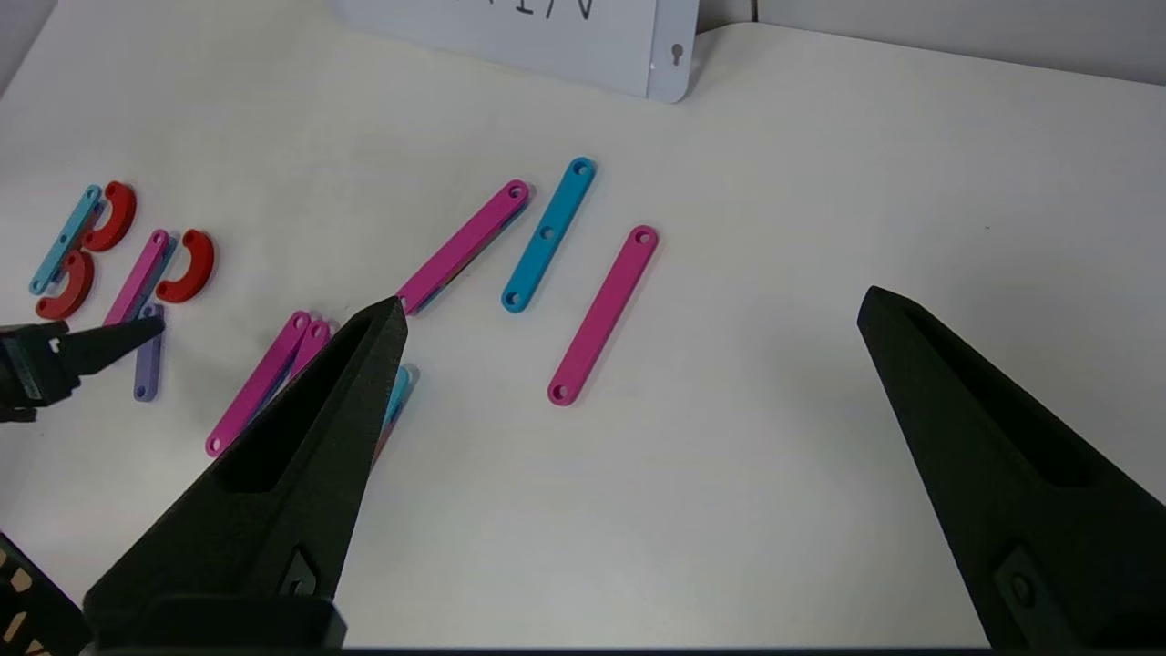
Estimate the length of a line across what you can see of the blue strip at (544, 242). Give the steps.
Real span ≈ 12.0 cm
Endpoints: (509, 311), (587, 159)
Span in the image = √((587 − 509)² + (311 − 159)²) = 171 px
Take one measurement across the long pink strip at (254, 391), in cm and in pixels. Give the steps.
Real span ≈ 13.3 cm
Endpoints: (210, 456), (308, 313)
Span in the image = √((308 − 210)² + (456 − 313)²) = 173 px
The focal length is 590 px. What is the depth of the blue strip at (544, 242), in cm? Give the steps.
Depth = focal length × real span / span in the image = 590 × 12.0 / 171 = 41.4 cm
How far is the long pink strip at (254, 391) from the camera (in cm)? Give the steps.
Depth = focal length × real span / span in the image = 590 × 13.3 / 173 = 45.4 cm
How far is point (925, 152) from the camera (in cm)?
35.1
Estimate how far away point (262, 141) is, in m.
0.531
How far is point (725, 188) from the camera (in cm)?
38.5
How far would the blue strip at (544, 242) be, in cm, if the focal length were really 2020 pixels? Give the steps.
Depth = focal length × real span / span in the image = 2020 × 12.0 / 171 = 141.8 cm
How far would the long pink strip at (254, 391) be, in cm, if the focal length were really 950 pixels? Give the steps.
Depth = focal length × real span / span in the image = 950 × 13.3 / 173 = 73.0 cm
